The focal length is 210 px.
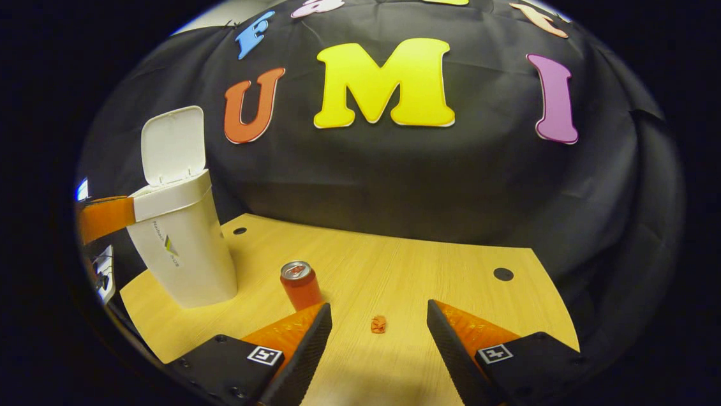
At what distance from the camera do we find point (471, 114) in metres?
0.36

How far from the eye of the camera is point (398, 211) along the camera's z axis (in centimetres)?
53.9

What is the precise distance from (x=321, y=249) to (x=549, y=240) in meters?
0.68

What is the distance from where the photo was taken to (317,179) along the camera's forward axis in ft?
1.85

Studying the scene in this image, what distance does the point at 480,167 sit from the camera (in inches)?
15.91

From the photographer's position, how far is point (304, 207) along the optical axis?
64.0 centimetres

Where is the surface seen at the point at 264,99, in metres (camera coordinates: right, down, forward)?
(-0.319, -0.382, 0.526)

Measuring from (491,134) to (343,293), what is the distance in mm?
508

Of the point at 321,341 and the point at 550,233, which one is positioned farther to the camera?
the point at 550,233

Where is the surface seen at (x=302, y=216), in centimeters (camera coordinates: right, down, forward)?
(-19.6, 4.8, 66.9)

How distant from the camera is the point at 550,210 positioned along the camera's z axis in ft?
1.22

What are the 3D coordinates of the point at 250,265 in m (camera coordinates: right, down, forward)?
(-0.301, 0.182, 0.466)

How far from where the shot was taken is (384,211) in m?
0.55

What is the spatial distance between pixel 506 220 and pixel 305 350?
556 mm

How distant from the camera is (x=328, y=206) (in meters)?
0.61

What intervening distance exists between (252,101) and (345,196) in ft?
1.66

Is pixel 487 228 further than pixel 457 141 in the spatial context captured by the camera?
Yes

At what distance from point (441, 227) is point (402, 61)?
0.51 metres

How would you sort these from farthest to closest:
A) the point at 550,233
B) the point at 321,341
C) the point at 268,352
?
the point at 550,233, the point at 321,341, the point at 268,352

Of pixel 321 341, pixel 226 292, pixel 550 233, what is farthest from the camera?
pixel 550 233

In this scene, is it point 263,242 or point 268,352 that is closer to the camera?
point 268,352

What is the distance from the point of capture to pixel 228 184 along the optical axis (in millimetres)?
709

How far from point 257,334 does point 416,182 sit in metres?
0.46
